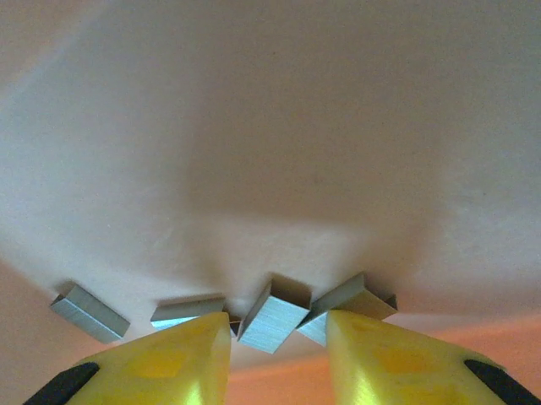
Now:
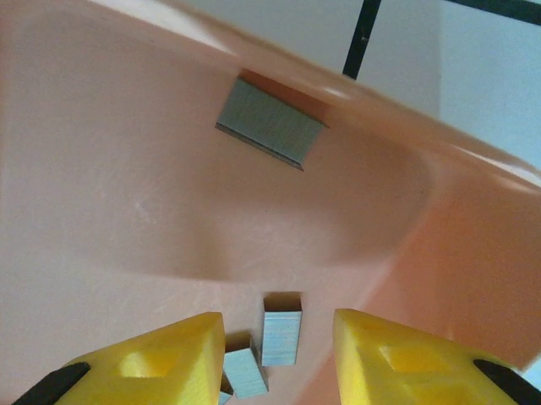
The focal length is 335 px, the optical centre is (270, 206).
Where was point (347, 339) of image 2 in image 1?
on the gripper
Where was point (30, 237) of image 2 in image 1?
[89, 126]
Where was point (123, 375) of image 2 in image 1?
on the gripper
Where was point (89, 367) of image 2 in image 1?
on the gripper
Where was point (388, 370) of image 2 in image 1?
on the gripper
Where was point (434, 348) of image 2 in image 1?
on the gripper
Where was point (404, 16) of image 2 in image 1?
out of view
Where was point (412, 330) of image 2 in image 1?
on the gripper
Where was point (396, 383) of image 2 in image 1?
on the gripper
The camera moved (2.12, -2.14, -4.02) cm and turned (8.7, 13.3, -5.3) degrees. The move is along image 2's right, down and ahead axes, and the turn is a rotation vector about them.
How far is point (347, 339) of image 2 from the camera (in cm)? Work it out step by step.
In image 1: it moves with the camera, so can't triangulate
Estimated depth ≈ 7.6 cm
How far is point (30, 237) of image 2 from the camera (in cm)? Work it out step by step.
In image 1: (89, 126)
Lens distortion: small
Corrected for the turn = (89, 126) rotated by (-8.7, -13.3, 5.3) degrees = (-12, 147)
Parallax in y = 147 − 237 = -90 px
Pixels from centre = 147 − 206 = -59 px
Depth = (focal length × move down − pixels from centre × move ahead) ÷ parallax = (335 × (-2.14) − (-59) × (-4.02)) ÷ (-90) = (-716.9 − 237.18) ÷ (-90) = -954.08 ÷ (-90) = 10.6 cm
